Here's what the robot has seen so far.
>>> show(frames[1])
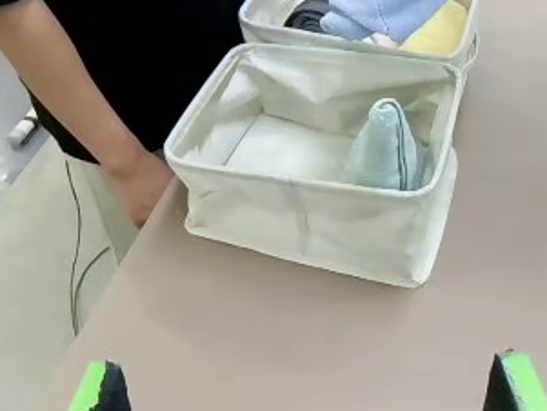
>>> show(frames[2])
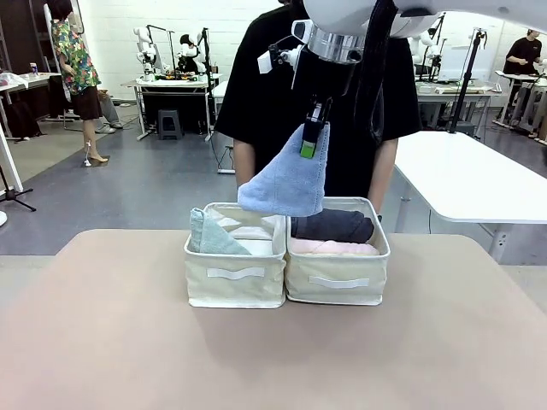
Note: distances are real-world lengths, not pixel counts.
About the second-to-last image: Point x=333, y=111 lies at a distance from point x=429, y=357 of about 32.5 centimeters.
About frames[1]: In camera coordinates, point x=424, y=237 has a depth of 66.8 centimeters.
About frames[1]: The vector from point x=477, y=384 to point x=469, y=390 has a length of 1.0 centimeters.
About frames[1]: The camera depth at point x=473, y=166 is 78.3 centimeters.
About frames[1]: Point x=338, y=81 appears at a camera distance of 76.4 centimeters.
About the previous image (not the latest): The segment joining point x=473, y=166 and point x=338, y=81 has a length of 19.6 centimeters.
